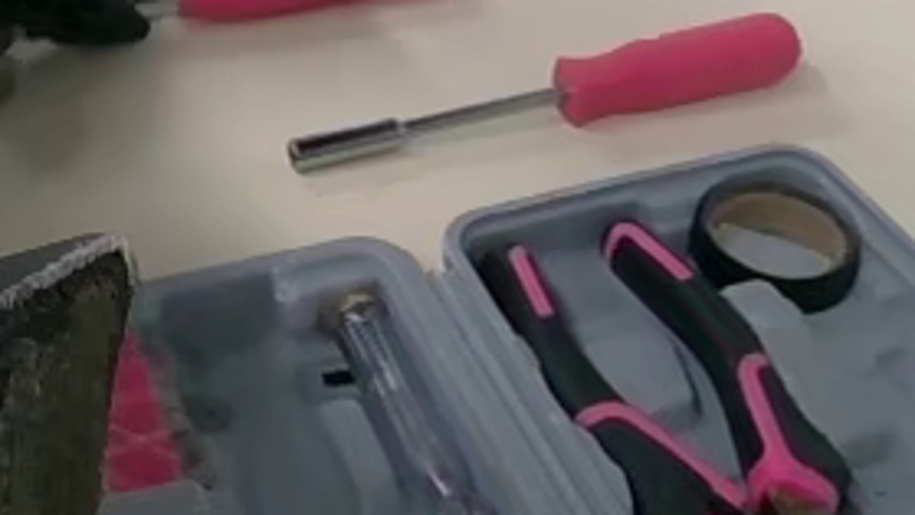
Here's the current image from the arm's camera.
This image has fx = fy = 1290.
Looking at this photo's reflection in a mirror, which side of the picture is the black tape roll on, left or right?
Left.
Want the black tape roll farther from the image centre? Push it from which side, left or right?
Left.
